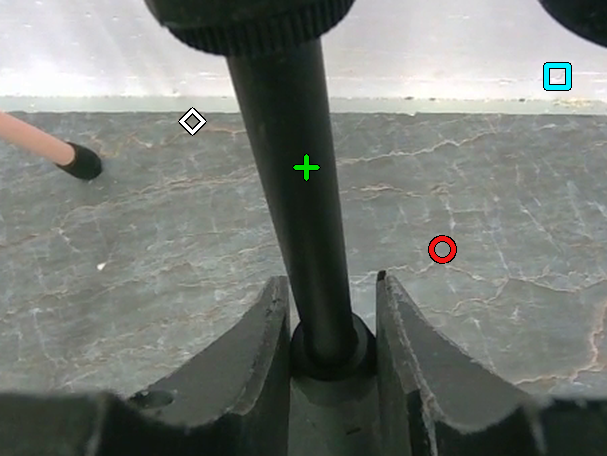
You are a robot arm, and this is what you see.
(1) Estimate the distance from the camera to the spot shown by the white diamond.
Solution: Approximately 39.8cm
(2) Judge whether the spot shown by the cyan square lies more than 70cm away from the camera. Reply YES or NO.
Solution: NO
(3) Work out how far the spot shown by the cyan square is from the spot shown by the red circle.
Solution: Approximately 15.0cm
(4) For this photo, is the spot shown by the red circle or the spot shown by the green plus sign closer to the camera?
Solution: The spot shown by the green plus sign
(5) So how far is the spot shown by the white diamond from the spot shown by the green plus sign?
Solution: Approximately 32.8cm
